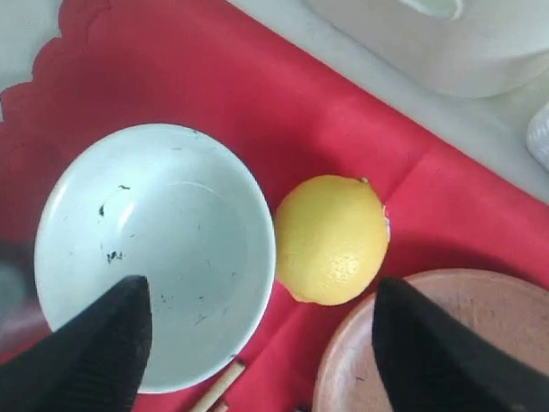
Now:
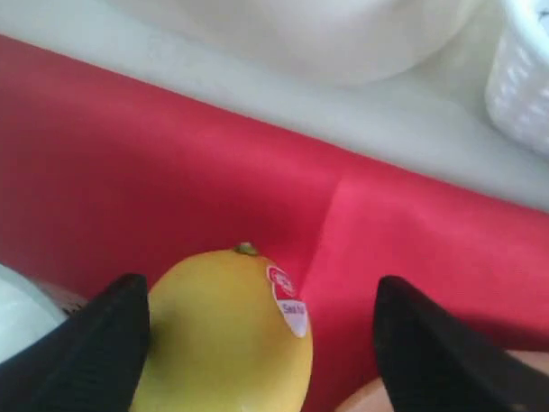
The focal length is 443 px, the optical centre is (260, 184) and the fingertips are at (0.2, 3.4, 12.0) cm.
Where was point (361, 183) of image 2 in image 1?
[440, 158]
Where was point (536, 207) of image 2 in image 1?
[548, 204]
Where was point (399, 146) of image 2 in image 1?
[468, 144]
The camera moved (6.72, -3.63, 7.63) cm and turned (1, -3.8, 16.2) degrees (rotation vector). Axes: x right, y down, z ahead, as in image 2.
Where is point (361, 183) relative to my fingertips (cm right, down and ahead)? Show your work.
Match in image 1: (440, 158)
Lens distortion: small
Corrected for the turn = (440, 158) rotated by (-1, 3.8, -16.2) degrees = (461, 110)
Disparity in x = 461 − 361 = 100 px
Pixels from centre = 461 − 260 = 201 px
Depth = (focal length × move right − pixels from centre × move ahead) / disparity = (443 × 6.72 − 201 × 7.63) / 100 = (2976.96 − 1533.63) / 100 = 1443.33 / 100 = 14.4 cm
Right of the camera = (x − centre x) × depth / focal length = (361 − 260) × 14.4 / 443 = 3.3 cm
Down from the camera = (y − centre y) × depth / focal length = (183 − 184) × 14.4 / 443 = 0.0 cm
Offset = (right, down, depth) − fingertips = (3.3, 0.0, 14.4) − (0.2, 3.4, 12.0) = (3.1, -3.4, 2.4) cm
Between the fingers? no
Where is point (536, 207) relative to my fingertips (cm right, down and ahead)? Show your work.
Match in image 1: (548, 204)
Lens distortion: small
Corrected for the turn = (548, 204) rotated by (-1, 3.8, -16.2) degrees = (586, 124)
Disparity in y = 124 − 207 = -83 px
Pixels from centre = 124 − 184 = -60 px
Depth = (focal length × move down − pixels from centre × move ahead) / disparity = (443 × (-3.63) − (-60) × 7.63) / (-83) = (-1608.09 − (-457.8)) / (-83) = -1150.29 / (-83) = 13.9 cm
Right of the camera = (x − centre x) × depth / focal length = (536 − 260) × 13.9 / 443 = 8.7 cm
Down from the camera = (y − centre y) × depth / focal length = (207 − 184) × 13.9 / 443 = 0.7 cm
Offset = (right, down, depth) − fingertips = (8.7, 0.7, 13.9) − (0.2, 3.4, 12.0) = (8.5, -2.7, 1.9) cm
Between the fingers? no
